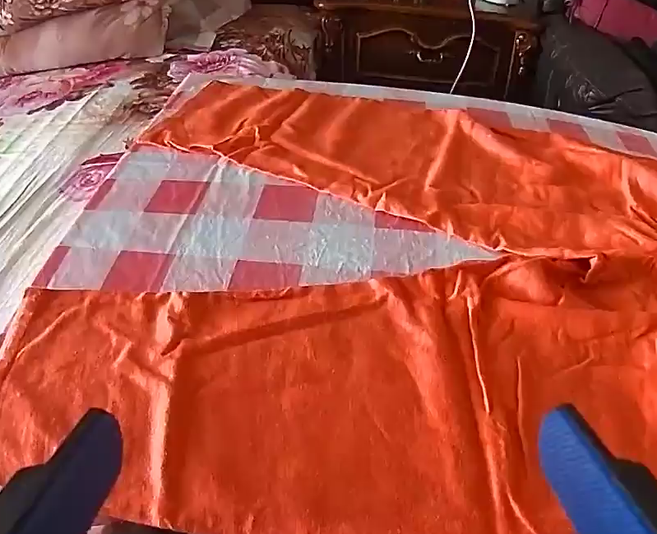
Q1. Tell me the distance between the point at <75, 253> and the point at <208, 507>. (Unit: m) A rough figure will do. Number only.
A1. 0.28

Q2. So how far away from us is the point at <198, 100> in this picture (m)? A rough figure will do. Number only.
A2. 0.66

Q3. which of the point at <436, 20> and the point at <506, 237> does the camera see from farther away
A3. point at <436, 20>

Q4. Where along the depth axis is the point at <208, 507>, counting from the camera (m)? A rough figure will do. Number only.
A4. 0.28

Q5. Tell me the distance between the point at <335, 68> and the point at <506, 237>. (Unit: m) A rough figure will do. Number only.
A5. 0.95

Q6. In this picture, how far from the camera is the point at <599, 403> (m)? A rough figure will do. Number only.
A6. 0.33

